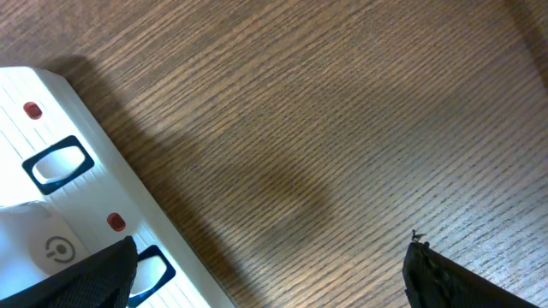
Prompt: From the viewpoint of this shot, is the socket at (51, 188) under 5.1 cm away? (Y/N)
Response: N

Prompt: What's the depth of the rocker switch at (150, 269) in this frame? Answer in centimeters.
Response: 10.9 cm

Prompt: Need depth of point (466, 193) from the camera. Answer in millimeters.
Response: 127 mm

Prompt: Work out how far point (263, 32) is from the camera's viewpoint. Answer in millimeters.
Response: 128 mm

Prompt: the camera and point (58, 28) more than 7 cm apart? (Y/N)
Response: Y

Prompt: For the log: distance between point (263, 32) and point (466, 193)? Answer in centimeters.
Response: 12.0 cm

